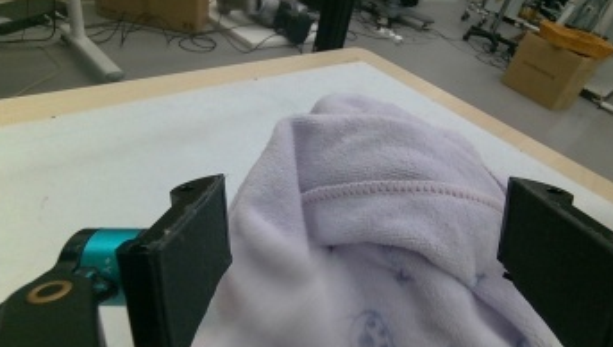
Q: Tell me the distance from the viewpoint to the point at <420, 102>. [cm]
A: Close to 49.0 cm.
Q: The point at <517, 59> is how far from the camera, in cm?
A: Roughly 249.5 cm.
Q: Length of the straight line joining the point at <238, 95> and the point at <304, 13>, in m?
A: Approximately 2.101 m.
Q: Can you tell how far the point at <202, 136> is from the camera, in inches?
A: About 13.2 in.
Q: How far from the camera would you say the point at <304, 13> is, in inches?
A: Its depth is about 91.3 in.
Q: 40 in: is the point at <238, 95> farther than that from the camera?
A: No
